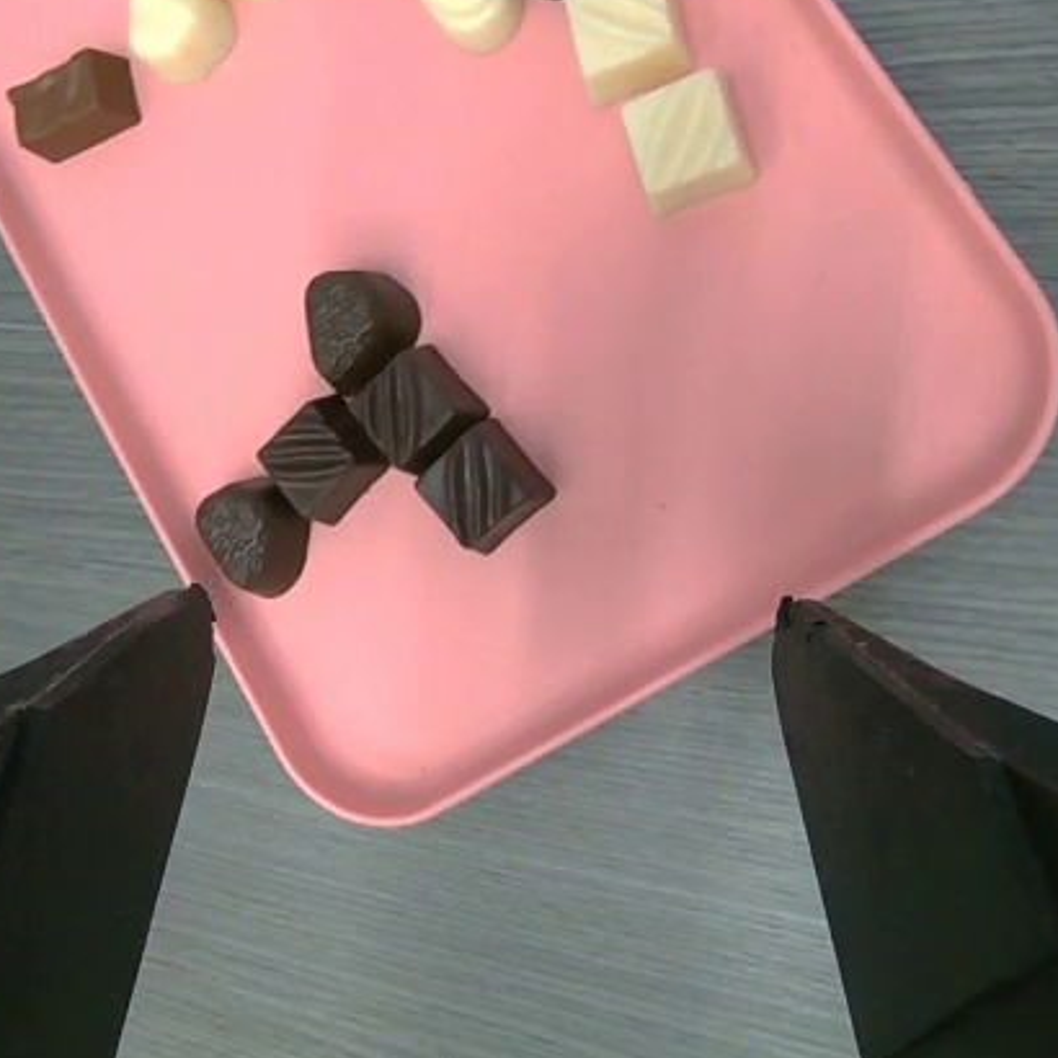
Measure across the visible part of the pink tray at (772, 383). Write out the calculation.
Actual size ≈ 22.2 cm
Edge pixels: (95, 409), (835, 9)
Size in pixels = √((835 − 95)² + (409 − 9)²) = 841 px
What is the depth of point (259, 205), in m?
0.285
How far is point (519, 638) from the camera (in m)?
0.264
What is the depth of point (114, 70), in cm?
29.2
